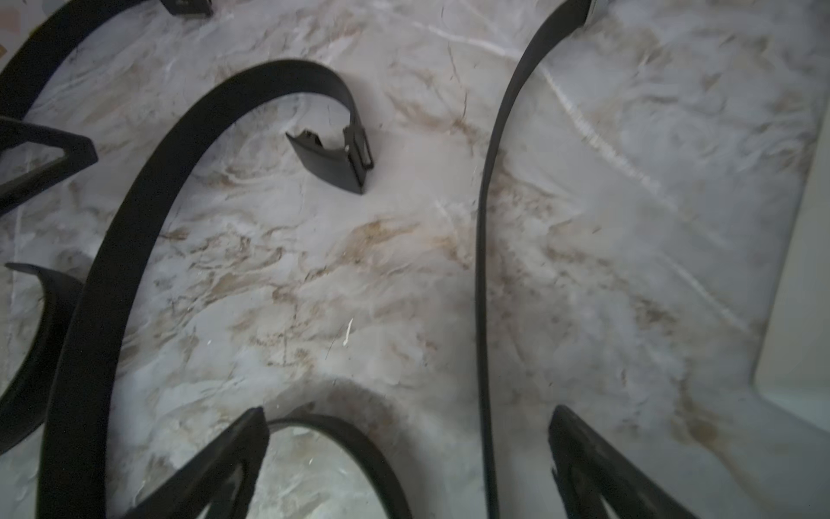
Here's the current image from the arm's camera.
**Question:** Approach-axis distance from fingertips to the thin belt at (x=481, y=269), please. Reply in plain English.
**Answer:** Projected onto the approach axis, the distance from the fingertips to the thin belt at (x=481, y=269) comes to 121 millimetres.

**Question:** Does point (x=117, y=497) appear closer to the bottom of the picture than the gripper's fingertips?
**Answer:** Yes.

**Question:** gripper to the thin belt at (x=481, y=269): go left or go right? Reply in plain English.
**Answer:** From the hand's current position, the thin belt at (x=481, y=269) is to the right.

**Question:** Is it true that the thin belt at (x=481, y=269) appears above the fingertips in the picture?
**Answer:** Yes.

